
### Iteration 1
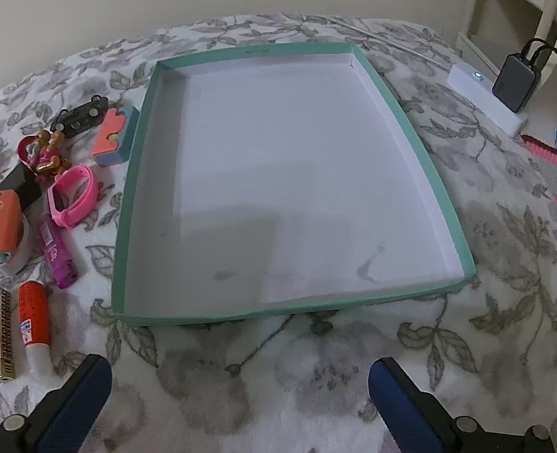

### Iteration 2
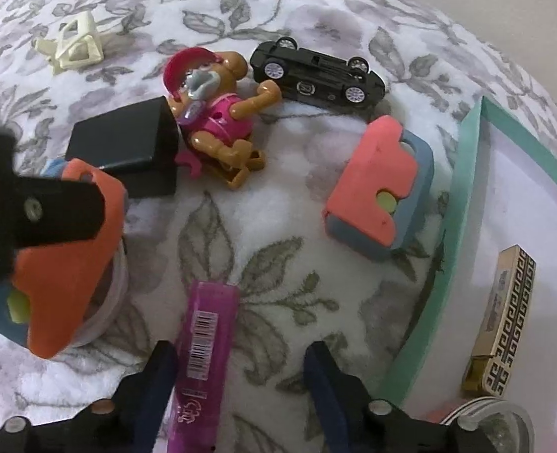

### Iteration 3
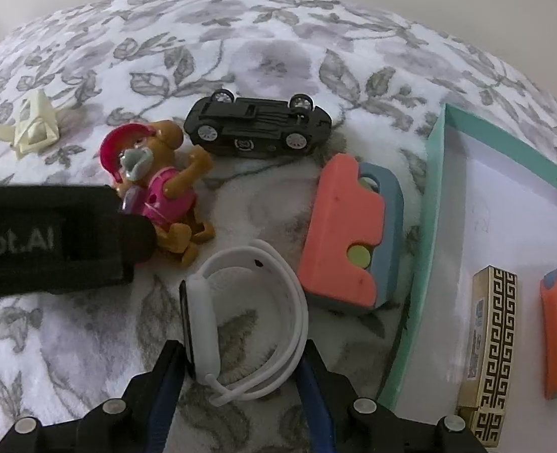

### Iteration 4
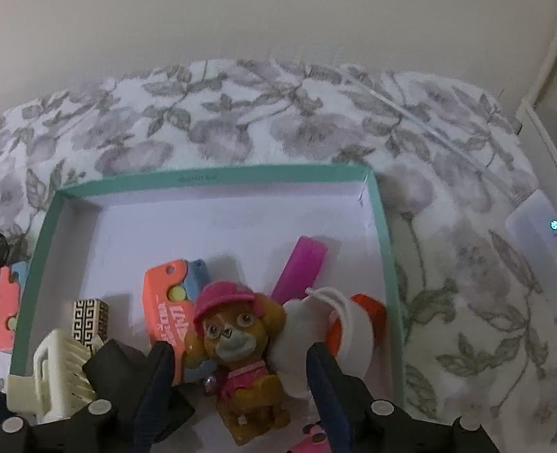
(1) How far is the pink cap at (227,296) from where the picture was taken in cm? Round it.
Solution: 13cm.
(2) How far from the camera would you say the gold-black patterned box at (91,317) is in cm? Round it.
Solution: 16cm.
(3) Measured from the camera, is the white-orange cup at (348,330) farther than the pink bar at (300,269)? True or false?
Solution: False.
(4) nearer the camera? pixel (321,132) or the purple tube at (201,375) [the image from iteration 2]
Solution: The purple tube at (201,375).
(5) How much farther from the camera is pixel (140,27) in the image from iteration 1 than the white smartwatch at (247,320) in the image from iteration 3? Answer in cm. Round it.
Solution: 30cm.
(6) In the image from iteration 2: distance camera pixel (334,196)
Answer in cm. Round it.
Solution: 13cm.
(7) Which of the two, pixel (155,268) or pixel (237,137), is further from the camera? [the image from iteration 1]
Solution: Pixel (237,137).
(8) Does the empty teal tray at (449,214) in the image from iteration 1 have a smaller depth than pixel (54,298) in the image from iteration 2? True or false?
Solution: False.
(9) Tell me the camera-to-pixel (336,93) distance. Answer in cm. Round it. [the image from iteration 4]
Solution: 28cm.
